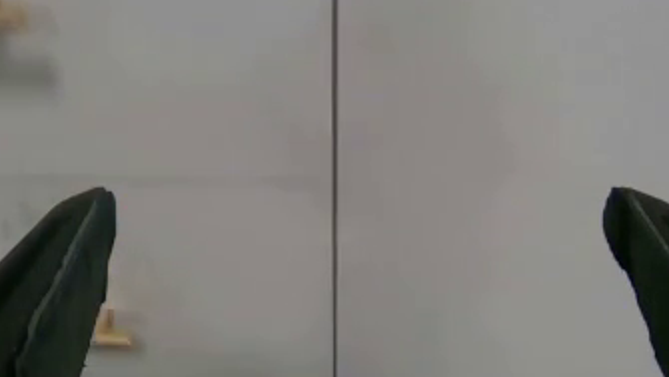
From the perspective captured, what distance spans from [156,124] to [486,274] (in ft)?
0.761

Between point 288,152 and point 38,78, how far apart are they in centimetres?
13.1

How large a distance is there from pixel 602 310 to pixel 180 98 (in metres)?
0.327

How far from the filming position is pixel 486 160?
1.201ft

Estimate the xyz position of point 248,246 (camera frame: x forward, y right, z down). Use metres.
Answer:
(0.410, -0.054, 0.037)

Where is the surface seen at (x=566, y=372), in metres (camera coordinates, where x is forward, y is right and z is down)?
(0.524, 0.185, 0.148)

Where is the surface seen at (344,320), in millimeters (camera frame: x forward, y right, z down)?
(466, 7, 95)

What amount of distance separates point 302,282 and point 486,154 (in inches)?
5.93

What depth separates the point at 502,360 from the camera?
507 mm

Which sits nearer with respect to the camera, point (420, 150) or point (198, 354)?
point (420, 150)

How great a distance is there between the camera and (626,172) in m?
0.375

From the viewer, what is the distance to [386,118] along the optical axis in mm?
345

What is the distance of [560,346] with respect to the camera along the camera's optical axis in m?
0.496

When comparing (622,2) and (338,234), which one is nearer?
(622,2)

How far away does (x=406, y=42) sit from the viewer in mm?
314

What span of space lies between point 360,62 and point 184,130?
0.328ft

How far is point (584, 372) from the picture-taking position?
0.524m

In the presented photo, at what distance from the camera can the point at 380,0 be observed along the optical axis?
0.979ft

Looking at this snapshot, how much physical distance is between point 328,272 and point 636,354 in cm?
26.0

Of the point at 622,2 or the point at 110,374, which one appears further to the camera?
the point at 110,374

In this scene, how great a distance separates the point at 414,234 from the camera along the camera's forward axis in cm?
40.7
